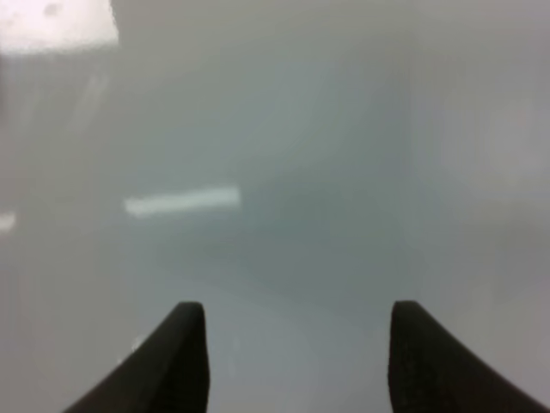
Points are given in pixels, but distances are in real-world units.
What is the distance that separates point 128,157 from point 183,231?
14.8cm

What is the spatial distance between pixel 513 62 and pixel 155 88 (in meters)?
0.574

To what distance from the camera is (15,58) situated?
2.650ft

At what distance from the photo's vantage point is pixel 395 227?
871 mm

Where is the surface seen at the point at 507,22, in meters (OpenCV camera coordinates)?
(0.374, -0.298, 0.834)

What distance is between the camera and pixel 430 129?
85.1 centimetres

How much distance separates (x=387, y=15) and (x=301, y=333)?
53.9cm

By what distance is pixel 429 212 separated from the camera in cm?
87.0

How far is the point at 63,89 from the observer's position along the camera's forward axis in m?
0.817

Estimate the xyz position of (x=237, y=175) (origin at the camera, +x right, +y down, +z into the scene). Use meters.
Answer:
(-0.058, -0.055, 0.845)

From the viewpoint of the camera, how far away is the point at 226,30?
817 mm

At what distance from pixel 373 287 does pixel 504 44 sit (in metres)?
0.448

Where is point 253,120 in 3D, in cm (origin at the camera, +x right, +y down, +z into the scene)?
(-3.2, -14.5, 83.6)

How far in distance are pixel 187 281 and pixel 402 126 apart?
43.7cm

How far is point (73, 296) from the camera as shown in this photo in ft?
2.821

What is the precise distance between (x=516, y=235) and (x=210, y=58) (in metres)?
0.587

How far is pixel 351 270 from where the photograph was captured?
2.878ft

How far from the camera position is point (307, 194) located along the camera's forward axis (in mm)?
855
